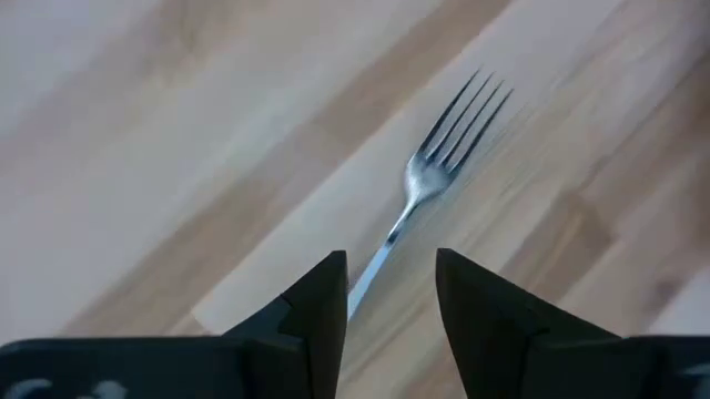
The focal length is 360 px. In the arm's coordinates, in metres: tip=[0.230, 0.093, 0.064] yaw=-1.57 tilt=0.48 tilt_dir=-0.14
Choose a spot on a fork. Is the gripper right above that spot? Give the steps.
Fork: at (444, 155)
Going straight down, the gripper lands at: (367, 259)
Offset right in the picture ≈ 0.042 m
Offset up in the picture ≈ 0.054 m
Picture right, in the arm's axes = (cos(yaw), sin(yaw)) = (cos(-1.57), sin(-1.57)) = (0.001, -1.000)
Picture up, in the arm's axes = (-sin(yaw), cos(yaw)) = (1.000, 0.001)
Move = offset right · picture right + offset up · picture up = 0.042 · (0.001, -1.000) + 0.054 · (1.000, 0.001) = (0.054, -0.042) m
New position = tip + move = (0.230, 0.093) + (0.054, -0.042) = (0.284, 0.051) m
Length of the move = √(0.054² + (-0.042)²) = 0.068 m
Lined up (within 0.02 m)? 0.068 ≥ 0.02, so no
